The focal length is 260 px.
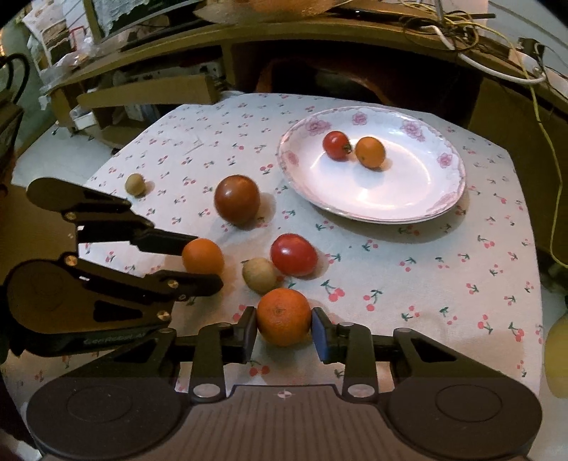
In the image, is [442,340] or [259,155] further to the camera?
[259,155]

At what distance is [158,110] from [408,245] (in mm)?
747

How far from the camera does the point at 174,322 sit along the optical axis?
184mm

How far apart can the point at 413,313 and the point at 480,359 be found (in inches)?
2.53

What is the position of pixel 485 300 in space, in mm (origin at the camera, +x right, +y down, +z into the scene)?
(154, 40, 159)

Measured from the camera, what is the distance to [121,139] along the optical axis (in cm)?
66.1

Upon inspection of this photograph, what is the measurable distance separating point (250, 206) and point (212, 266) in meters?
0.061

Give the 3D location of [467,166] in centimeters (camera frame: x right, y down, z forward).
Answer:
(21.3, -9.8, 24.4)

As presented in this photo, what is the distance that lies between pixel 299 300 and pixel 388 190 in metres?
0.149

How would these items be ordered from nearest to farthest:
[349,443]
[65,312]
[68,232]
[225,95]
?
1. [349,443]
2. [65,312]
3. [68,232]
4. [225,95]

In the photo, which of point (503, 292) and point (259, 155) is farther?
point (259, 155)

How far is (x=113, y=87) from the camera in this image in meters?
0.475

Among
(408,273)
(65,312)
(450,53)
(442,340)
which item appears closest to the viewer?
(65,312)

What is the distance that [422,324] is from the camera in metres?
0.159

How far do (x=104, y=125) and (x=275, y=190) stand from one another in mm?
927

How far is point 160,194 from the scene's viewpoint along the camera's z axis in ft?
0.887

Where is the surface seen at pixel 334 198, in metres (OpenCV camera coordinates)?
(0.043, -0.045, 0.227)

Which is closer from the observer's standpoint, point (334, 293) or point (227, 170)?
point (334, 293)

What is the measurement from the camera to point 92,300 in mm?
92

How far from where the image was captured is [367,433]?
0.135 feet

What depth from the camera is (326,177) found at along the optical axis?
245 millimetres

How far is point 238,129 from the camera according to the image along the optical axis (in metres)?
0.327

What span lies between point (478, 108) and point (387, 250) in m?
0.279
